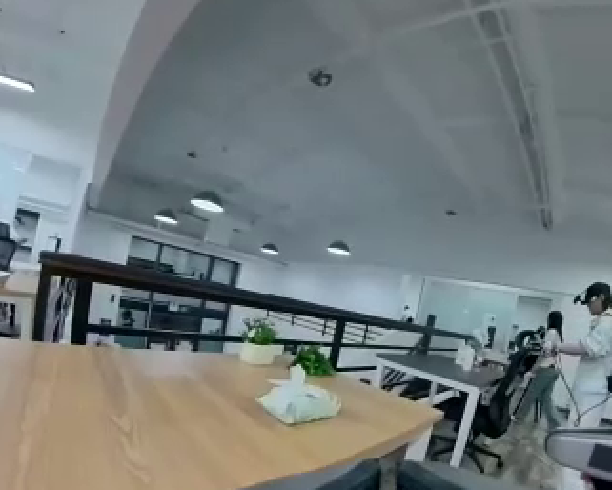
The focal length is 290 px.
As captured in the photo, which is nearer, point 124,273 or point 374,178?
point 124,273

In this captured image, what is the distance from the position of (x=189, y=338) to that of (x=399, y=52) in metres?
2.989

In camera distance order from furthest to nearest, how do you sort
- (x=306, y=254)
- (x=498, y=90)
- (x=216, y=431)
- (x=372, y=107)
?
(x=306, y=254), (x=372, y=107), (x=498, y=90), (x=216, y=431)

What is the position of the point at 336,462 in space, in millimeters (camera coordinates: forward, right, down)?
(420, 36, 382)

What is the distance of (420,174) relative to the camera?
14.720 ft

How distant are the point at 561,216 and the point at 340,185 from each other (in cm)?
409.1

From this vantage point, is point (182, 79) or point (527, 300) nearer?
point (182, 79)

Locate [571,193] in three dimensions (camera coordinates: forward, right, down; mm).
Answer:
(3292, 3854, -1041)

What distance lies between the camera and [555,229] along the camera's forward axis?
4.128m

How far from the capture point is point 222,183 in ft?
20.665

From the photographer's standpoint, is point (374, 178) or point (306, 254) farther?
point (306, 254)

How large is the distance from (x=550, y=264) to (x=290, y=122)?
494.4 centimetres

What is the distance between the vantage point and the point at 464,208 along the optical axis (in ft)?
16.424

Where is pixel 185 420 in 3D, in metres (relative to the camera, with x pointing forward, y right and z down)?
(0.512, -0.259, 0.331)

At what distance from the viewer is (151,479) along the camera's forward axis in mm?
310

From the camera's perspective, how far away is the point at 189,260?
691.0 centimetres

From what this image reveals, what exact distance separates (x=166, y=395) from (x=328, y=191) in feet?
17.907

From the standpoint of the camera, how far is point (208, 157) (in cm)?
542.6

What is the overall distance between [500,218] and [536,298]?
1.710 m

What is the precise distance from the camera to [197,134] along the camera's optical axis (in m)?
4.777

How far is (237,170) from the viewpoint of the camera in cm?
572.5

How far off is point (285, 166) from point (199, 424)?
5123 mm

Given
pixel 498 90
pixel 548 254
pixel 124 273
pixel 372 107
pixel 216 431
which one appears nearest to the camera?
pixel 216 431
